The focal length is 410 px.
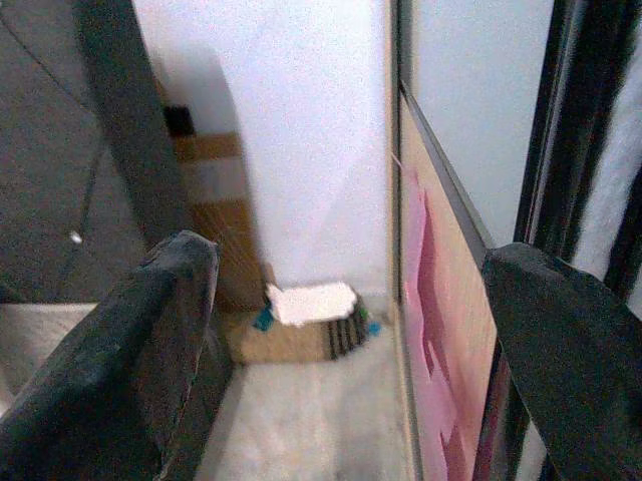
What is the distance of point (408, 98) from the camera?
28.19 inches

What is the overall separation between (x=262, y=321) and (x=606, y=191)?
1.012 metres

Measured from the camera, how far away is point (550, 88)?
0.500ft

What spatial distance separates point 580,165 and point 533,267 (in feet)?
0.289

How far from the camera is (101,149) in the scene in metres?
0.632

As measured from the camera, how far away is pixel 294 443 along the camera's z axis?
2.831 ft

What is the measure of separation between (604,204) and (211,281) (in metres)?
0.135

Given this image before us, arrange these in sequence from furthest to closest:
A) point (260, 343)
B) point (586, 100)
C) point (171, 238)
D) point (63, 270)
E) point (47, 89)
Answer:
1. point (260, 343)
2. point (63, 270)
3. point (47, 89)
4. point (586, 100)
5. point (171, 238)

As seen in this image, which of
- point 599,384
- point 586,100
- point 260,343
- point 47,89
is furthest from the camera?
point 260,343

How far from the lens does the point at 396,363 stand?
100.7cm

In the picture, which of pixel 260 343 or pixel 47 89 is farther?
pixel 260 343

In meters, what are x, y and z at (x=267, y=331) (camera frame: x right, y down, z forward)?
(-0.142, 0.247, 1.061)

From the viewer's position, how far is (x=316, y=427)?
2.913 ft

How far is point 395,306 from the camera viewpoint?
1071 millimetres

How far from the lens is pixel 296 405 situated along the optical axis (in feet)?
3.073

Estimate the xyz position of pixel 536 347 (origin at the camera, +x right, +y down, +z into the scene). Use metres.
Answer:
(0.041, 0.021, 0.078)

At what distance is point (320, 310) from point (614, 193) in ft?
3.155

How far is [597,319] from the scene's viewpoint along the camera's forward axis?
0.213ft

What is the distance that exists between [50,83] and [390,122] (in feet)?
2.052

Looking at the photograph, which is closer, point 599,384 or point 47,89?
point 599,384

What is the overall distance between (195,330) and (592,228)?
0.464 feet

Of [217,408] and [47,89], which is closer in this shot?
[47,89]

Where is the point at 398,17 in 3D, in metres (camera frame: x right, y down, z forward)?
(0.150, -0.430, 0.794)
